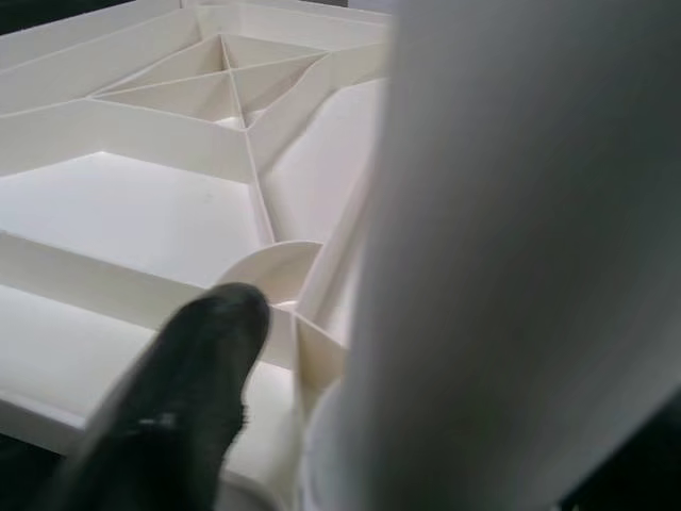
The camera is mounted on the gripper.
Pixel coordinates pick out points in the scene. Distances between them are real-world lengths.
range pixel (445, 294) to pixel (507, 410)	0.8 inches
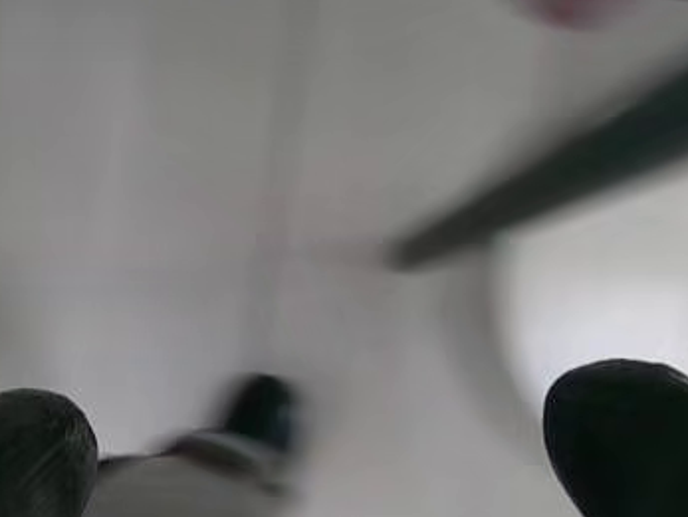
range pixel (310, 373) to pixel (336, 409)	1.3 inches
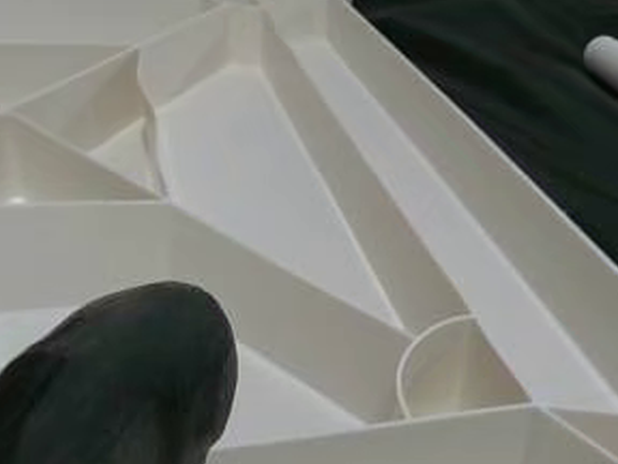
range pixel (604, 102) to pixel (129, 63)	9.2 inches
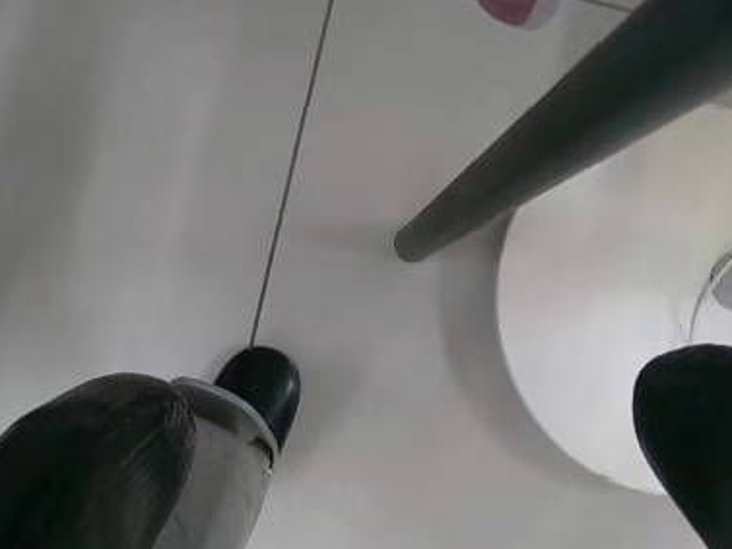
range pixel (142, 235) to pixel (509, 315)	11.6 inches
